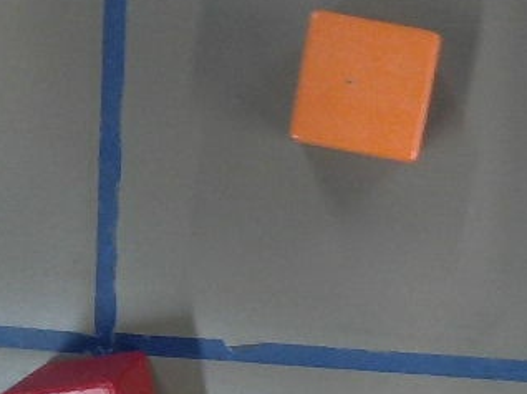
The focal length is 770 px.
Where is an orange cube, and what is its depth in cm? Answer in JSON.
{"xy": [367, 75], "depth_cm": 28.5}
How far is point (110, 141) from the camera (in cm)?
33.8
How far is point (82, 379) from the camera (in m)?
0.310
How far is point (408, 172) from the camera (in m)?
0.337
